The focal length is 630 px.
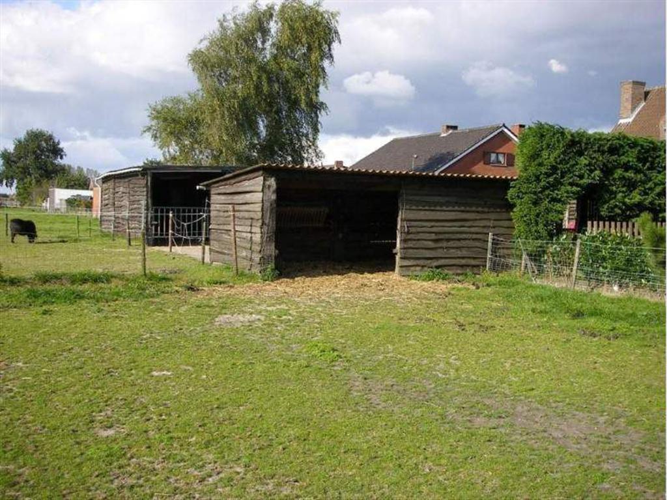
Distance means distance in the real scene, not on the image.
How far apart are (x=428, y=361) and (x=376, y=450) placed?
287 cm

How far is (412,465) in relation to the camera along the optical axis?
448 cm

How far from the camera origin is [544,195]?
1505 centimetres

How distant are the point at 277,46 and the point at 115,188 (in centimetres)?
1104

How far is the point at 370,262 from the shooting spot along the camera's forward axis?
19359 mm

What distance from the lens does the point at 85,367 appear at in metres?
6.74

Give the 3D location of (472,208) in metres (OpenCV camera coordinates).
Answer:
(3.57, -1.08, 16.17)

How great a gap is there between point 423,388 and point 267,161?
1148 inches

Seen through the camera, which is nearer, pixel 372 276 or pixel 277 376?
pixel 277 376

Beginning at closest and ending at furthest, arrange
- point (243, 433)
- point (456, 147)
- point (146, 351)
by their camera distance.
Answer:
point (243, 433) < point (146, 351) < point (456, 147)

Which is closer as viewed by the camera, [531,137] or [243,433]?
[243,433]

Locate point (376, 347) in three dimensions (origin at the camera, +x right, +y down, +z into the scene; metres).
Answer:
(0.54, 1.24, 8.01)

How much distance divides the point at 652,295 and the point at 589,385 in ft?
20.2

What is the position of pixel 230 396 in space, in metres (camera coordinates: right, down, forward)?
(-0.96, 1.37, 5.91)

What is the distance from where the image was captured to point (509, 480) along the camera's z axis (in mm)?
4301

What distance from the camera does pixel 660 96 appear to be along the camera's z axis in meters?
33.5

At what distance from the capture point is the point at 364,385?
253 inches

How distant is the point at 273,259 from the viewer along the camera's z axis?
14312 mm

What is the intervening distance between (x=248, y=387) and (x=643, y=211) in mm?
12833

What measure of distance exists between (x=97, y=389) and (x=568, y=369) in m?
5.12

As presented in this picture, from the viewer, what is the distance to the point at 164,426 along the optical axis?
201 inches

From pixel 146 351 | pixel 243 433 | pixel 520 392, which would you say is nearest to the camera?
pixel 243 433
